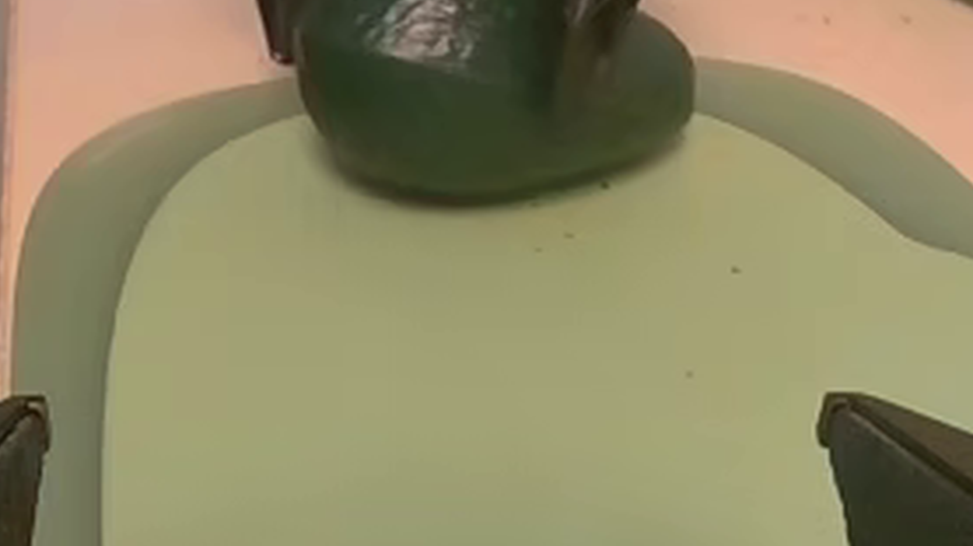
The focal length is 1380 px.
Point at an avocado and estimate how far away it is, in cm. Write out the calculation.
Pixel: (428, 40)
Opposite edges: (299, 64), (691, 64)
Size in pixels = 691 - 299 = 392 px
True size ≈ 8.8 cm
Depth = focal length * true size / size in pixels = 1380 * 8.8 / 392 = 31.0 cm
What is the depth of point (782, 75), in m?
0.35
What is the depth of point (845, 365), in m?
0.26
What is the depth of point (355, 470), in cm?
24.2
